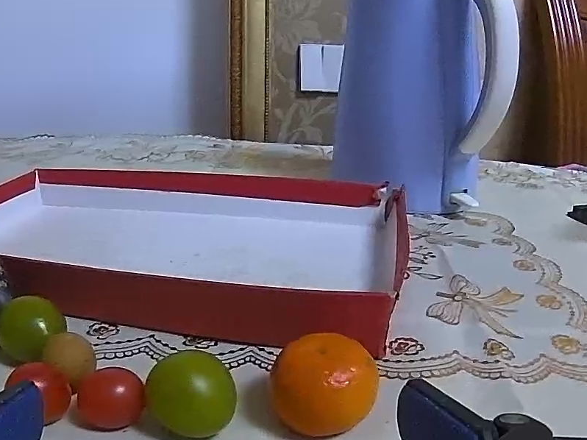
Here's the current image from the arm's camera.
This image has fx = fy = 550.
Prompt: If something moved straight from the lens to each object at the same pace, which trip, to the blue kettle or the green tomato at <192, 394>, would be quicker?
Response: the green tomato

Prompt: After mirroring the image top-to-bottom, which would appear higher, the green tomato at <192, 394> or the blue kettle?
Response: the green tomato

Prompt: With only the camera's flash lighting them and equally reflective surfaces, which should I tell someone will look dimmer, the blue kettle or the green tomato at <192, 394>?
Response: the blue kettle

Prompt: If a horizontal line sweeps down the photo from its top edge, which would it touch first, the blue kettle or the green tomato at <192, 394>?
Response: the blue kettle

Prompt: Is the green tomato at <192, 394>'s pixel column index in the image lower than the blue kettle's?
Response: yes

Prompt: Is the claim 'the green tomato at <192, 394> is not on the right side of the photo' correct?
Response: yes

